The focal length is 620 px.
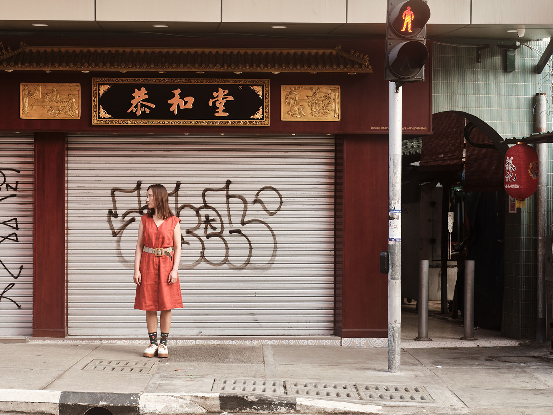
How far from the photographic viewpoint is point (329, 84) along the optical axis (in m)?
8.52

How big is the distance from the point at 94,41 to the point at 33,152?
1.74 m

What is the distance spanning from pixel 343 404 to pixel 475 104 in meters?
5.21

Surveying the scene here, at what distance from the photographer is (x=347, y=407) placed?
5797 millimetres

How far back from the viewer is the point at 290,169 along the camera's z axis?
883cm

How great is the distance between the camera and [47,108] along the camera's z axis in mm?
8332

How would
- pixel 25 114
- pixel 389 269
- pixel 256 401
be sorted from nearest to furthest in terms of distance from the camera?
pixel 256 401 < pixel 389 269 < pixel 25 114

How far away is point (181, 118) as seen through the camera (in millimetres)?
8436

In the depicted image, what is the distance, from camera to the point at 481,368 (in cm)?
750

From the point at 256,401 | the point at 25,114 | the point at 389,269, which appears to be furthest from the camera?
the point at 25,114

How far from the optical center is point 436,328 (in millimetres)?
10285

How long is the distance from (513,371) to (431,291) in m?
5.55

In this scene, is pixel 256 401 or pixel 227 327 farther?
pixel 227 327

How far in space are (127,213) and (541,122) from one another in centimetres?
609

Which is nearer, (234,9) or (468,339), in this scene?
(234,9)

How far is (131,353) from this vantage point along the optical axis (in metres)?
7.82

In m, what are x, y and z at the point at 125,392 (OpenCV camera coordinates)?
(-1.43, 1.75, 5.92)

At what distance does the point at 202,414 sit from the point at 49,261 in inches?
148

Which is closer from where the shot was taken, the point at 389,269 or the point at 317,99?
the point at 389,269

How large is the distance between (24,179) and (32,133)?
651 mm

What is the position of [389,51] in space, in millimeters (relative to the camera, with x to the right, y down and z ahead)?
(1201, -1648, 6613)

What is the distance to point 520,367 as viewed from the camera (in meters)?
7.58

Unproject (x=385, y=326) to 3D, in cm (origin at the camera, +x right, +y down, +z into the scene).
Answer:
(150, 164, 862)
